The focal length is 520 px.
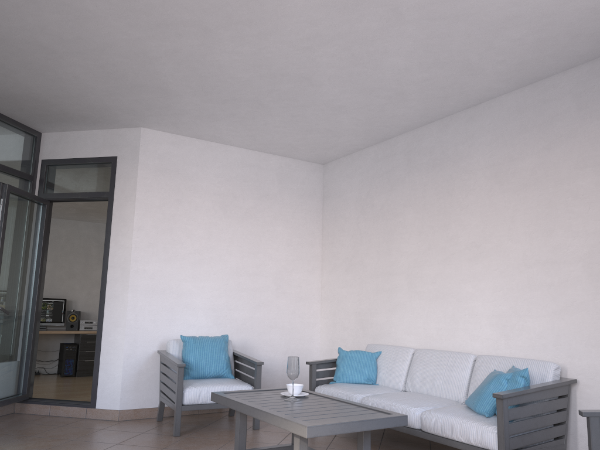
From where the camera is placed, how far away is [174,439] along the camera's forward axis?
14.0 feet

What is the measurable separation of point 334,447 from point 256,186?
3.01 meters

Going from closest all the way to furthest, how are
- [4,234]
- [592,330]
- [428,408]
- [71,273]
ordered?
[592,330]
[428,408]
[4,234]
[71,273]

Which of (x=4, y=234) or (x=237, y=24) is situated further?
(x=4, y=234)

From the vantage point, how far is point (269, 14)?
10.7 feet

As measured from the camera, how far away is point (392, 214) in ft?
17.6

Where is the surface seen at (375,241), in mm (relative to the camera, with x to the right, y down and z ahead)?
(811, 172, 5551)

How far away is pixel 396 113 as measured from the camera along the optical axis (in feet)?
15.9

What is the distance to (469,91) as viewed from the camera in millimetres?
4326

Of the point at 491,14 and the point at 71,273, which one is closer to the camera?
the point at 491,14

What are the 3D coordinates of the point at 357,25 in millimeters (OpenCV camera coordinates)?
(371, -1295, 3374)

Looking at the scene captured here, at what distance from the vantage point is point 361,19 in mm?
3304

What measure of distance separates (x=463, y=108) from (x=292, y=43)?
73.3 inches

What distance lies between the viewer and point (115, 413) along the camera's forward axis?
491 cm

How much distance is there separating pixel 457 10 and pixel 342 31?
73cm

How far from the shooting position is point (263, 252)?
5.95m

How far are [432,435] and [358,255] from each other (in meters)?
2.47

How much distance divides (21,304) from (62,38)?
8.97ft

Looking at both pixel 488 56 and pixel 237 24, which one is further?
pixel 488 56

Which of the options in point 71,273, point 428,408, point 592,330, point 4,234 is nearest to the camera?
point 592,330

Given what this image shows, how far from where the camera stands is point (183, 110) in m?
4.89

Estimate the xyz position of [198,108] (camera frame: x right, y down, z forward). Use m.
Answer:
(-0.95, -1.08, 4.84)

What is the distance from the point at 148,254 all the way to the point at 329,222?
2194 mm
